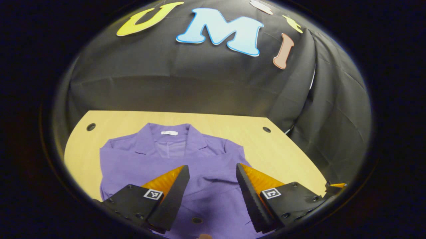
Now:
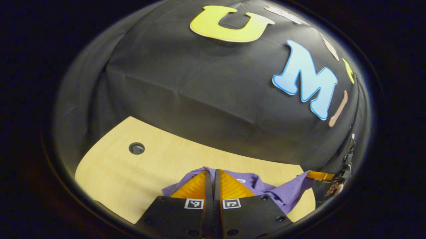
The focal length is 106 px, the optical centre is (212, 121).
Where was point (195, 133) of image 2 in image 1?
[131, 104]
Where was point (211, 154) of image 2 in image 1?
[145, 116]
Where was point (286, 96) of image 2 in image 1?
[195, 45]
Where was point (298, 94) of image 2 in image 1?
[207, 40]
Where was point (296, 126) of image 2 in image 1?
[224, 70]
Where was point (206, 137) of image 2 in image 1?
[140, 104]
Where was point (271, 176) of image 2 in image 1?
[219, 128]
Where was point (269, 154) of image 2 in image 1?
[211, 107]
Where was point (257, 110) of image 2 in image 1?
[169, 65]
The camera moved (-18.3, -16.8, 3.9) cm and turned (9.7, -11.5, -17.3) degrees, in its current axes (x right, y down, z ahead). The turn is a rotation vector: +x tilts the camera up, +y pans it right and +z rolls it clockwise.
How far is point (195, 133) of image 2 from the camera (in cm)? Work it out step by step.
In image 1: (131, 104)
Lens distortion: too large to triangulate
Depth ≈ 41.8 cm
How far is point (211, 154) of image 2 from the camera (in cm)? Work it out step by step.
In image 1: (145, 116)
Lens distortion: too large to triangulate
Depth ≈ 39.5 cm
